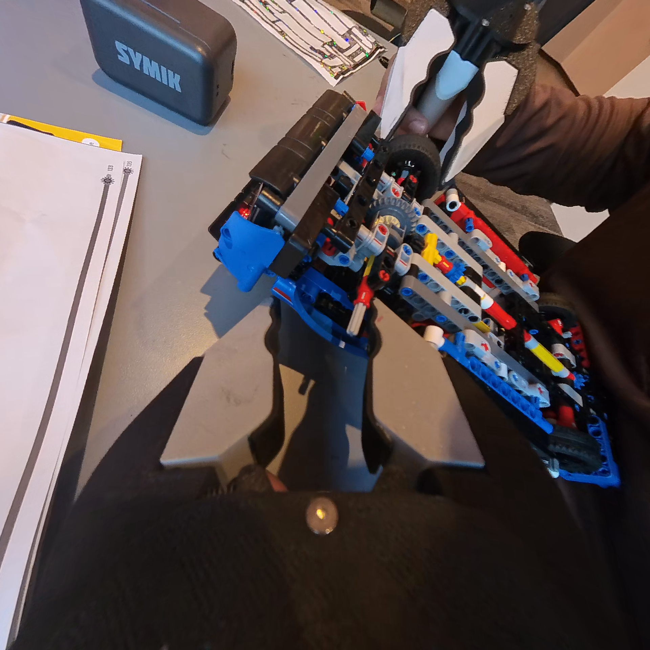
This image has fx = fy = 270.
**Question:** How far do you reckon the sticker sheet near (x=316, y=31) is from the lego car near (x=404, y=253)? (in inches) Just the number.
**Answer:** 15.4

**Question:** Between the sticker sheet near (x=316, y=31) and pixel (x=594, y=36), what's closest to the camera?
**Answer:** sticker sheet near (x=316, y=31)

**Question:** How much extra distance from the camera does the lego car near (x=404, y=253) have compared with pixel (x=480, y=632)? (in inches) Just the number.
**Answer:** 3.7

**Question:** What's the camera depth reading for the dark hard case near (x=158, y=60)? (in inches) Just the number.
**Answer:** 6.8

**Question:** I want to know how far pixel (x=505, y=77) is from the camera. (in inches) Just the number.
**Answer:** 7.4

